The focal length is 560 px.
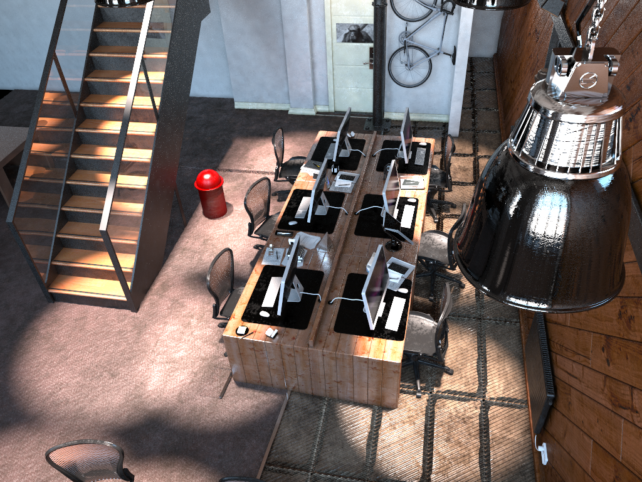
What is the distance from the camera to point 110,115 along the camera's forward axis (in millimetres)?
7209

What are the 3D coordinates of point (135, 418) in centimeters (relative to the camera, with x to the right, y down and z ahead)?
(-188, 179, 561)

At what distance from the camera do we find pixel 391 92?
9.89 m

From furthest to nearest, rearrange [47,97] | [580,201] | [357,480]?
[47,97]
[357,480]
[580,201]

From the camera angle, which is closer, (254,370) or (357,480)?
(357,480)

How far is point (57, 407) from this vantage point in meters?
5.76

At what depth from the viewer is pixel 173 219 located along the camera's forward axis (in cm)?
814

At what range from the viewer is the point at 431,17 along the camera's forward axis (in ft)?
28.7

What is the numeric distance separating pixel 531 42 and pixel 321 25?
362cm

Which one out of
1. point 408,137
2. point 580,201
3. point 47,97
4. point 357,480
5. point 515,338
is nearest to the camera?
point 580,201

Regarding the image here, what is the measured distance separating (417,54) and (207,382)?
6452mm

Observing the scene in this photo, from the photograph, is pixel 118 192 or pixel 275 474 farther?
pixel 118 192

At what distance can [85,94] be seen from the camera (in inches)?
285

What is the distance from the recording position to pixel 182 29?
732cm

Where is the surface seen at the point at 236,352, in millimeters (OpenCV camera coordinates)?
(-850, 1113, 5560)

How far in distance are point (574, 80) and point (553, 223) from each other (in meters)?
0.31

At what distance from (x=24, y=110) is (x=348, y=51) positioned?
666 centimetres

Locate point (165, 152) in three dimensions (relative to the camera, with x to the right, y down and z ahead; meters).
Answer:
(-2.00, -1.14, 7.17)

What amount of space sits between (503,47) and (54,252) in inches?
349

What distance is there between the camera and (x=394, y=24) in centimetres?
913

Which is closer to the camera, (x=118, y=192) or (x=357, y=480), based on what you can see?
(x=357, y=480)

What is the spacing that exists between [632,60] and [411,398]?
11.8 feet

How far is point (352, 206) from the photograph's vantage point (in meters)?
6.80
